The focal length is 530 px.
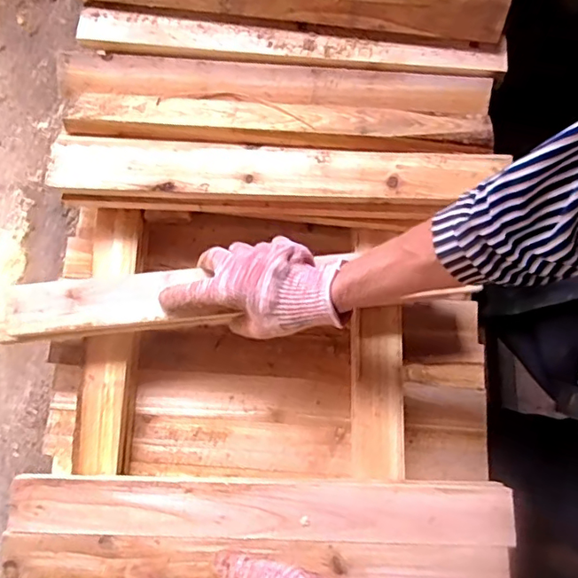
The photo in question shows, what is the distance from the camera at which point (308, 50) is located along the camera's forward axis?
626 mm

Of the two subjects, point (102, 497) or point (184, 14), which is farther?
point (184, 14)

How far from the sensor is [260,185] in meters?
0.568

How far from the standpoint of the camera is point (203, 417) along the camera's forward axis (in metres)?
0.613

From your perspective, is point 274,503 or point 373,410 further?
point 373,410

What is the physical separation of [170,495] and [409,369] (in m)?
0.294

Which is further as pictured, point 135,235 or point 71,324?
point 135,235

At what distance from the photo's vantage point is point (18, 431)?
120.9cm

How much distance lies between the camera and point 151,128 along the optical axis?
1.960ft

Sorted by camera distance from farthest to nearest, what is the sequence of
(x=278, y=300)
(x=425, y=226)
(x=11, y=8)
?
(x=11, y=8), (x=278, y=300), (x=425, y=226)

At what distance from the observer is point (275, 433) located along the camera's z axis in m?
0.608

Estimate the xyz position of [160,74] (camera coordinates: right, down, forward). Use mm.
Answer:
(-151, -253, 626)

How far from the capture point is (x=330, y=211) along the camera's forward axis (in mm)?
585

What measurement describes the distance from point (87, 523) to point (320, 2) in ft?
2.005

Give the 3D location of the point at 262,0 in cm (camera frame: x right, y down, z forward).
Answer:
(-3.0, -33.4, 61.4)

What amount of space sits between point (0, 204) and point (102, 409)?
97.8 centimetres

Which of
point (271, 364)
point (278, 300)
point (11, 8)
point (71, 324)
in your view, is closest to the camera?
point (278, 300)

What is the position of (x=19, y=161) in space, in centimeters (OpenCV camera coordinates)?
(-69.4, -32.8, 137.0)

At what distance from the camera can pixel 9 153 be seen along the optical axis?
53.97 inches

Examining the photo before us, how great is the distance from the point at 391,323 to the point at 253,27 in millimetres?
384

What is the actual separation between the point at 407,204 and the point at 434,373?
0.200 meters

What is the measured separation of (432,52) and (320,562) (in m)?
0.566

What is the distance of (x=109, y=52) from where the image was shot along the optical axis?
0.646 meters
